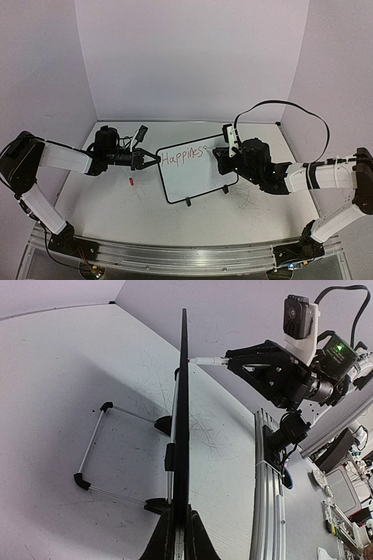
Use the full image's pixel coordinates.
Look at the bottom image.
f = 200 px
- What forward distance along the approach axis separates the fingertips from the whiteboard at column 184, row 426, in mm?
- 15 mm more.
